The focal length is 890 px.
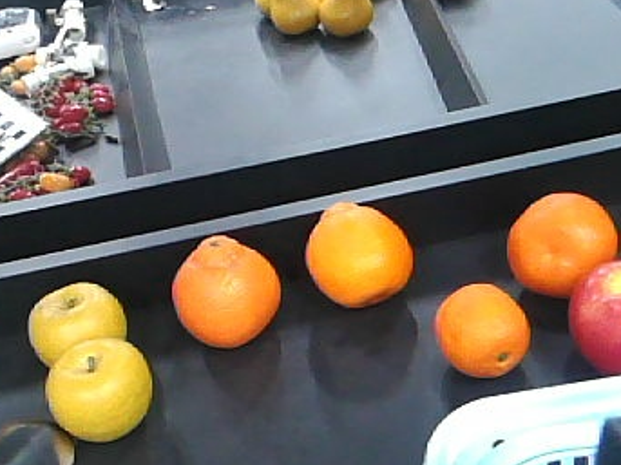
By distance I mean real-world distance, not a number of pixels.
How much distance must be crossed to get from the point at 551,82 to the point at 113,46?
611mm

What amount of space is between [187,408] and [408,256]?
0.230 meters

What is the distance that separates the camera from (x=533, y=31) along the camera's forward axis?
1.211 metres

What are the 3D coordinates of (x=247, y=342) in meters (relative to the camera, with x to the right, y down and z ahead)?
(-0.056, 0.098, 0.794)

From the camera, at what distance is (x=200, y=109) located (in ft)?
3.795

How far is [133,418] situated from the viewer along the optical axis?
0.704 m

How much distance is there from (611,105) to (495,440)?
0.551m

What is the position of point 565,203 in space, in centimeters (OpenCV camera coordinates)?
(21.5, -2.4, 75.8)

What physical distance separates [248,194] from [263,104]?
0.258 metres

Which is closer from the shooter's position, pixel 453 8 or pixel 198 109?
pixel 198 109

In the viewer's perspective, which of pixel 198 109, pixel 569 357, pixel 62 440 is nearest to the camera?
pixel 62 440

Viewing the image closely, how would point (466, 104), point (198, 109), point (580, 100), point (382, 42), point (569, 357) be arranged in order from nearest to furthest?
point (569, 357), point (580, 100), point (466, 104), point (198, 109), point (382, 42)

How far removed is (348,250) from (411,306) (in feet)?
0.296

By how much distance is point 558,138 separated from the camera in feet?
3.128

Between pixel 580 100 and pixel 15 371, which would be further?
pixel 580 100

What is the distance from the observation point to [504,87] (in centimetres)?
110.5

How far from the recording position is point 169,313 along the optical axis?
0.843 m

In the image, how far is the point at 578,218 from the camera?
745 millimetres

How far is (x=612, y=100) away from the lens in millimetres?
941

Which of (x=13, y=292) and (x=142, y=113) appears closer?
(x=13, y=292)

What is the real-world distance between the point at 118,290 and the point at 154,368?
94mm

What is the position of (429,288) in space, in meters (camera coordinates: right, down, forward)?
(0.110, 0.052, 0.825)

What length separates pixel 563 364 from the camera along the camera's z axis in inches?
28.60
